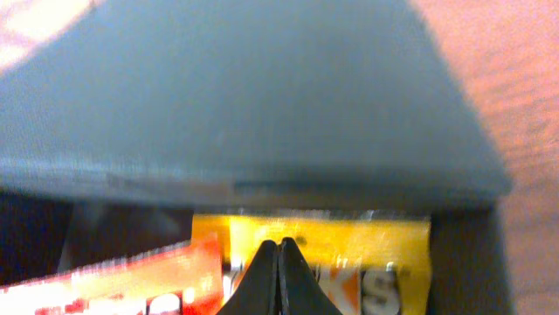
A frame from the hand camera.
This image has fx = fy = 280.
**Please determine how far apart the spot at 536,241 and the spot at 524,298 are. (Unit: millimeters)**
About 29 millimeters

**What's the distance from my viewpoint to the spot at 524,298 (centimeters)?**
About 13.9 centimeters

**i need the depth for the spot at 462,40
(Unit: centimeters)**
About 18.1 centimeters

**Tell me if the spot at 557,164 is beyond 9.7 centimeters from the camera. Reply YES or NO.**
YES

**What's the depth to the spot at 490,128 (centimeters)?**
About 16.3 centimeters

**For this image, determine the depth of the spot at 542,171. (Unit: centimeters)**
About 15.4 centimeters

